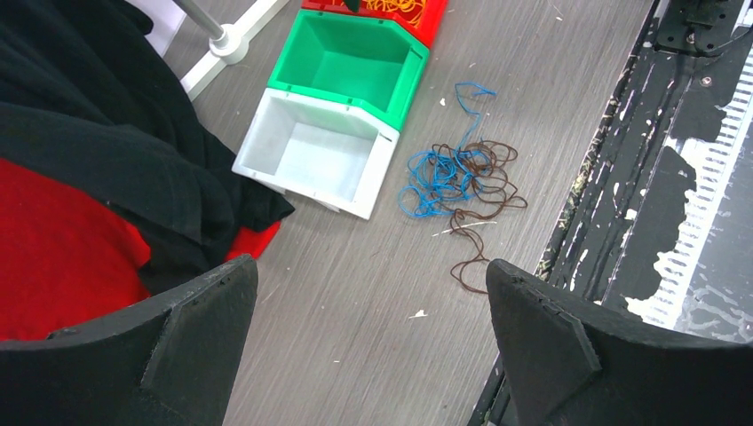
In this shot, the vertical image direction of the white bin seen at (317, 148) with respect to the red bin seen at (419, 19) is down.
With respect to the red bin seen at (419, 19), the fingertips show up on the left side of the frame.
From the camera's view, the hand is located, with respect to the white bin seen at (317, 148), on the right.
